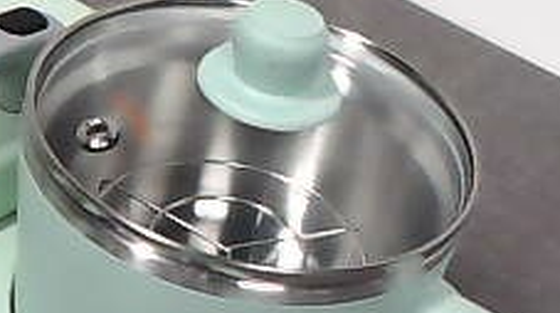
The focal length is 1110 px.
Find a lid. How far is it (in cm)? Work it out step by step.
Position in the image: (238, 144)
Edge pixels: (25, 147), (472, 147)
Apparent size = 472 - 25 = 447 px
Physical size ≈ 15.6 cm
Depth = focal length × physical size / apparent size = 1110 × 15.6 / 447 = 38.7 cm
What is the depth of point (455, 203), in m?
0.38
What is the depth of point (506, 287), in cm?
57.7
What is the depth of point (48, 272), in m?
0.36
